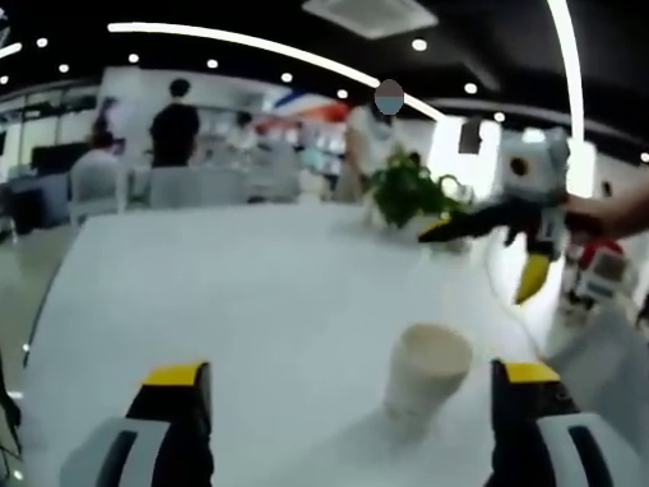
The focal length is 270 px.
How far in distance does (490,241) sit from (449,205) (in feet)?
1.784

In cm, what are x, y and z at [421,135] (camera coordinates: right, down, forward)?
(218.0, -248.4, 560.2)

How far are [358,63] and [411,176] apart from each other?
4249mm

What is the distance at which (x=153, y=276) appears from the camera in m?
0.470

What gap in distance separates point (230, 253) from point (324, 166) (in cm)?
538.6

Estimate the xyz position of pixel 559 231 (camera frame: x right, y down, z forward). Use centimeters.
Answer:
(24.7, -1.5, 20.8)

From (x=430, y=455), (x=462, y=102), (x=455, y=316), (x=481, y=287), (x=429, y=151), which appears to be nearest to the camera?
(x=430, y=455)

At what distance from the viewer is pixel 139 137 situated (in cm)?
344.7

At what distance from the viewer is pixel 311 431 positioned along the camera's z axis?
226 millimetres

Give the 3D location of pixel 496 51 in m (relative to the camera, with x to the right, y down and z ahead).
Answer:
(2.150, -2.517, 2.313)

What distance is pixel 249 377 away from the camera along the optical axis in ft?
0.940

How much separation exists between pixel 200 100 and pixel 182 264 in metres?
4.840

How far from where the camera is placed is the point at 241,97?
4495 mm

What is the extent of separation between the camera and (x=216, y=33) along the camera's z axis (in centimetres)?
244.6

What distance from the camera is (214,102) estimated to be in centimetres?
423.8

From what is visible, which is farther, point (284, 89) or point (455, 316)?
point (284, 89)

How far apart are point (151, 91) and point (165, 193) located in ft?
13.578

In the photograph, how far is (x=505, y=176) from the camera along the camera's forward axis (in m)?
0.254

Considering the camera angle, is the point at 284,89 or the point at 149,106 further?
the point at 284,89

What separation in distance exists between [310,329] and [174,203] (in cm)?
94.1

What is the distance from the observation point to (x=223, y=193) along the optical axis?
1.160 metres

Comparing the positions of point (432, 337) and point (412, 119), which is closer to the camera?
point (432, 337)

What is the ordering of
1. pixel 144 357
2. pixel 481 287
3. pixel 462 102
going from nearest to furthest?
pixel 144 357
pixel 481 287
pixel 462 102
